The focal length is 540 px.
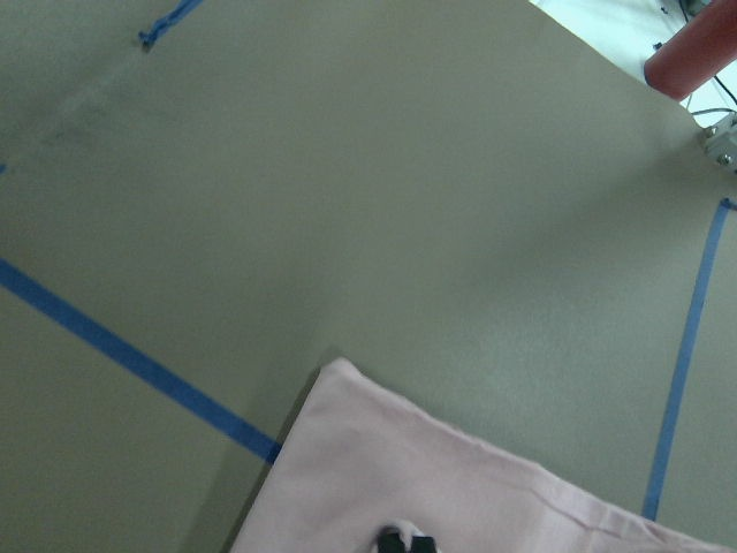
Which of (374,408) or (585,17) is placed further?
(585,17)

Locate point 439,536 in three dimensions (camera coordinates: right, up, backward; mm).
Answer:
(35, -129, -269)

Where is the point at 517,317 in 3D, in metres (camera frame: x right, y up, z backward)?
(0.091, -0.023, -0.330)

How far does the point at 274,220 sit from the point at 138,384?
0.365 feet

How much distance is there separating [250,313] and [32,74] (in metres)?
0.177

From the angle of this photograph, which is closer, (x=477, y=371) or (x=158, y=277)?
(x=158, y=277)

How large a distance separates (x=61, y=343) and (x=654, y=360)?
1.136 feet

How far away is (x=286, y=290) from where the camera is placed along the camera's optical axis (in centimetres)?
29.0

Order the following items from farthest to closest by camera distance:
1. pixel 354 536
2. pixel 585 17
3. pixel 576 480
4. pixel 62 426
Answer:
pixel 585 17 → pixel 576 480 → pixel 354 536 → pixel 62 426

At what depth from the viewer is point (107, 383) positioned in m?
0.248

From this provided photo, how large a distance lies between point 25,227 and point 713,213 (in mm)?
468

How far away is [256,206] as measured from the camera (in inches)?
11.90

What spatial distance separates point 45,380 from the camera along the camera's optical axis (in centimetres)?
24.0

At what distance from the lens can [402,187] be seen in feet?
1.107

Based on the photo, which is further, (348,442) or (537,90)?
(537,90)

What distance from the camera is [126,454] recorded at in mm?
240

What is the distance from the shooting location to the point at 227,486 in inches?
9.77

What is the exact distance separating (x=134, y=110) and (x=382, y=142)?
14.8 centimetres

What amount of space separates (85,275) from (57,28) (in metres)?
0.152

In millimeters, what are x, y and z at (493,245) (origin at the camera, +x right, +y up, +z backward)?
(80, 22, -343)

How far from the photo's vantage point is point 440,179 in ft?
1.147

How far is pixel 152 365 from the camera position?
0.841 ft

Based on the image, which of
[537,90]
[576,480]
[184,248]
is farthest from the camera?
[537,90]
